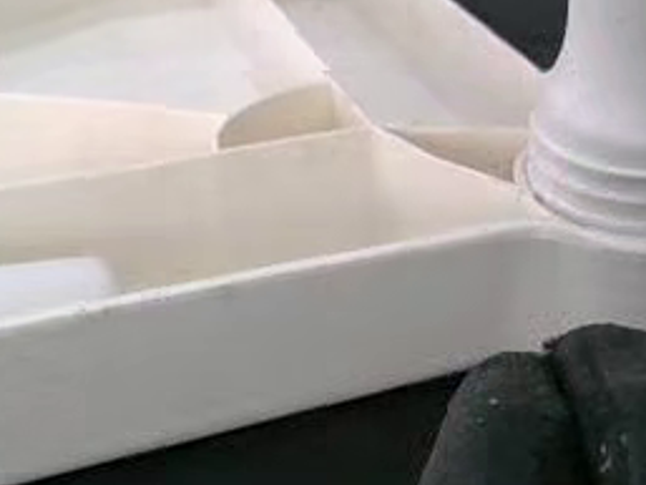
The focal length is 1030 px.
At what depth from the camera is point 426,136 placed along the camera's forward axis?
0.25m

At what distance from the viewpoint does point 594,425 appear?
7.4cm

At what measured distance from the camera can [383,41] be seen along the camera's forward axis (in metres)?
0.40

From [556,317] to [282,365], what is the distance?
62mm

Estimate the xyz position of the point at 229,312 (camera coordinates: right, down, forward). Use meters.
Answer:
(-0.018, 0.014, 0.210)

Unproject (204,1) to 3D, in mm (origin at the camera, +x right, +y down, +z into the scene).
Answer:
(-45, -94, 418)

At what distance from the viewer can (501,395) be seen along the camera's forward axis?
0.265ft

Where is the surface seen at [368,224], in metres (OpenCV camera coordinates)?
(0.011, -0.004, 0.246)

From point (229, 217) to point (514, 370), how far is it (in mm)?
161

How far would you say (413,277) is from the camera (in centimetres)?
21.6

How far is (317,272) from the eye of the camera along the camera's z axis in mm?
210

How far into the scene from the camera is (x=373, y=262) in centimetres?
21.2

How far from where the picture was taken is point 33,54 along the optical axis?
383mm

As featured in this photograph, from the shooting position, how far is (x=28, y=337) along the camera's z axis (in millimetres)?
202
